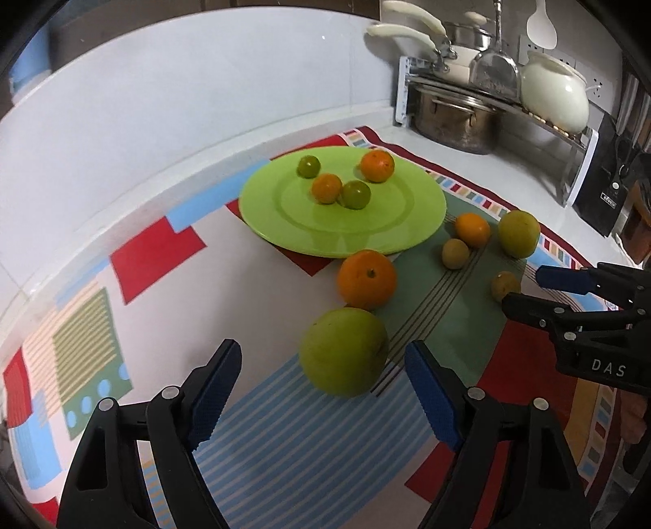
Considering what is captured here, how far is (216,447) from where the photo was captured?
116 millimetres

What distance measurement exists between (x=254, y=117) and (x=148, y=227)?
0.20 meters

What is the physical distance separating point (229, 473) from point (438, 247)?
24.4 cm

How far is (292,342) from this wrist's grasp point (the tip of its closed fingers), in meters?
0.04

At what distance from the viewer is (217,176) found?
279mm

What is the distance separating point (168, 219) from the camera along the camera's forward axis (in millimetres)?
246

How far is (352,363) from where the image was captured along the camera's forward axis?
0.11m

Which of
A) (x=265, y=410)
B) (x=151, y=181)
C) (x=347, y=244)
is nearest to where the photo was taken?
(x=265, y=410)

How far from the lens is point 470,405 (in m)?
0.06

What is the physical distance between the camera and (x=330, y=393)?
120 mm

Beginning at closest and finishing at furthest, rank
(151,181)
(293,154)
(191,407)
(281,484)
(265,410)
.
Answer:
(191,407)
(281,484)
(265,410)
(151,181)
(293,154)

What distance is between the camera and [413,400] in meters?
0.13

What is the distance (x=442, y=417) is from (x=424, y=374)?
22mm

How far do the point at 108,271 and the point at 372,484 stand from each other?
313mm

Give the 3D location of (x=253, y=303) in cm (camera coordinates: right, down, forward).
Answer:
(-5.3, 2.1, 18.6)

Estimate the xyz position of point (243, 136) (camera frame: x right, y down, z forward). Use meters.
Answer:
(-0.107, -0.187, 0.286)

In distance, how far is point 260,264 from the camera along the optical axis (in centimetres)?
21.1

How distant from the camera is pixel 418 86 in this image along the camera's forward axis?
0.35 m

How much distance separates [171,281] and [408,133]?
0.49m

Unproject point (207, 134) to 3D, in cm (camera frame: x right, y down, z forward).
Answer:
(-14.2, -17.5, 24.9)

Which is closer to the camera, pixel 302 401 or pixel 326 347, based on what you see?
pixel 326 347

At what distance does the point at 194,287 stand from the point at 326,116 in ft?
1.11

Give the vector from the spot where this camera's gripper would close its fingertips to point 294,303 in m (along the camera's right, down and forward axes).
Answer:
(-0.020, -0.014, 0.054)

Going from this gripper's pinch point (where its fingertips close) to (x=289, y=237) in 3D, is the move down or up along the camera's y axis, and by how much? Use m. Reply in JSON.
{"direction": "up", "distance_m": 0.067}

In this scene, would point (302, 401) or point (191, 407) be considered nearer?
point (191, 407)

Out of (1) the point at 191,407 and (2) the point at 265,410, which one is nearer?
(1) the point at 191,407

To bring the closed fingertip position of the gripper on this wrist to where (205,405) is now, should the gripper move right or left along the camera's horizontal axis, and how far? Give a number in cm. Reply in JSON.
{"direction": "left", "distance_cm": 4.0}
